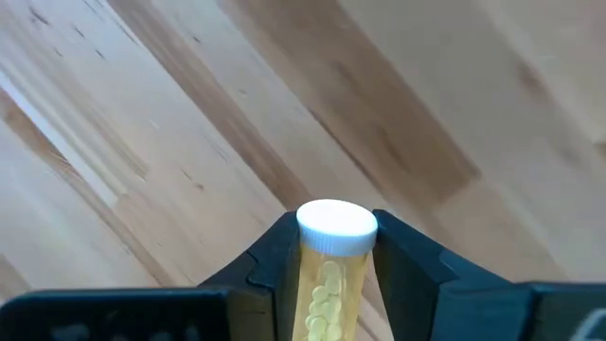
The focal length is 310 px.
Input: I need to know which is nearer the camera, pixel (468, 79) or the yellow bottle at (329, 278).
Output: the yellow bottle at (329, 278)
Input: From the camera, how far is pixel (319, 83) in centimeters?
Output: 15.1 centimeters
Input: Pixel (492, 111) and pixel (183, 136): which of them is farther from the lens?
Output: pixel (183, 136)
Input: Find the depth of pixel (251, 48). In centimeters, please.
Output: 15.3 centimeters
Input: Estimate the camera's range to pixel (76, 104). In centimeters, please.
Output: 17.6 centimeters
